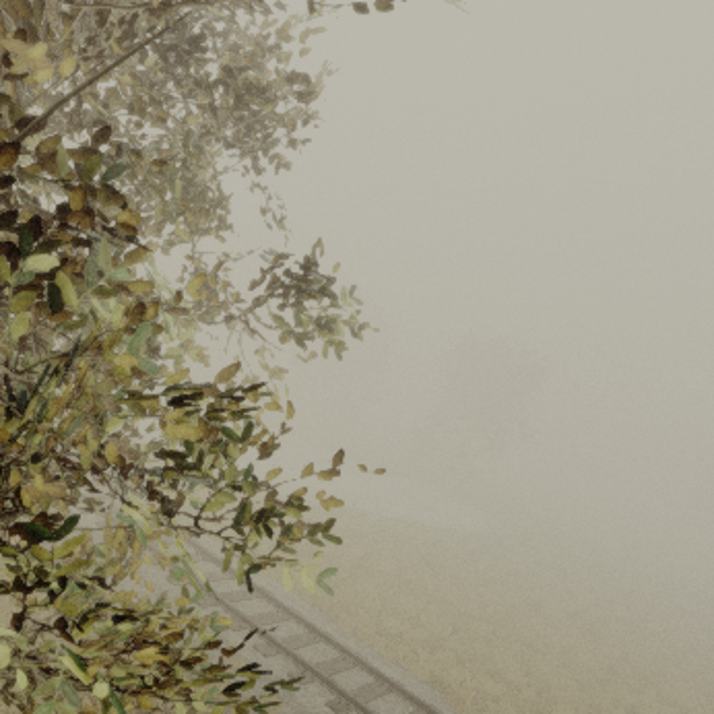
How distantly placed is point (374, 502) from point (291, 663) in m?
22.2

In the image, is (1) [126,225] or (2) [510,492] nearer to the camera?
(1) [126,225]

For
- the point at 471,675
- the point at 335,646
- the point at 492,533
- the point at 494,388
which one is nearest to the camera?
the point at 335,646

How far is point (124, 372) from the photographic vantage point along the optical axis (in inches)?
81.5

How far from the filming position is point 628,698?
18.6 meters

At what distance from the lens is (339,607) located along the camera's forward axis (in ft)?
56.7

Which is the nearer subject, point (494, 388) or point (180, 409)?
point (180, 409)

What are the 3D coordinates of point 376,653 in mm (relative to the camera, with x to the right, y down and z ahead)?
(439, 7215, 15480)

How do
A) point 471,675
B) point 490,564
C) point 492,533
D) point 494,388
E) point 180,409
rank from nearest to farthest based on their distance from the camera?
1. point 180,409
2. point 471,675
3. point 490,564
4. point 492,533
5. point 494,388

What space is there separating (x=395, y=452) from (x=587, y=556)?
17.9 metres

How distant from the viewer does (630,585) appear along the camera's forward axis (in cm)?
3484

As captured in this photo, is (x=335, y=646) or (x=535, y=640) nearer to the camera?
(x=335, y=646)

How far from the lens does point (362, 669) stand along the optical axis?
13694 mm

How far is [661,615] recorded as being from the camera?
30.9 meters

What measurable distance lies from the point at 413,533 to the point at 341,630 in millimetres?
13949

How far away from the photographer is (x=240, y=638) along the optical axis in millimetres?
13146

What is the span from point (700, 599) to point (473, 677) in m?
27.6

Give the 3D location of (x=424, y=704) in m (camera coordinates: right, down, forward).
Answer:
(1.32, 7.05, 12.89)
